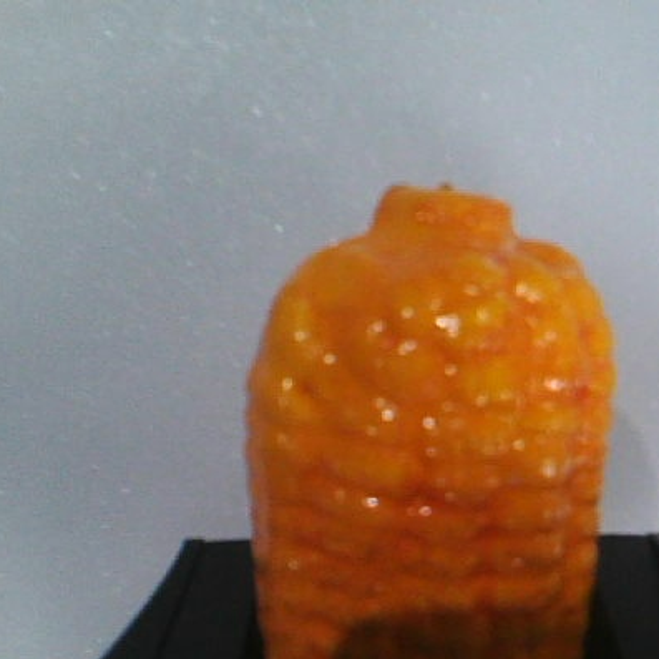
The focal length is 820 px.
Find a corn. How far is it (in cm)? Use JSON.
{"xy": [430, 380], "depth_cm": 8.1}
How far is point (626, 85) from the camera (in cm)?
13.9
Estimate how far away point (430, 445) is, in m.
0.081
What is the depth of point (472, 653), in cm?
8.6
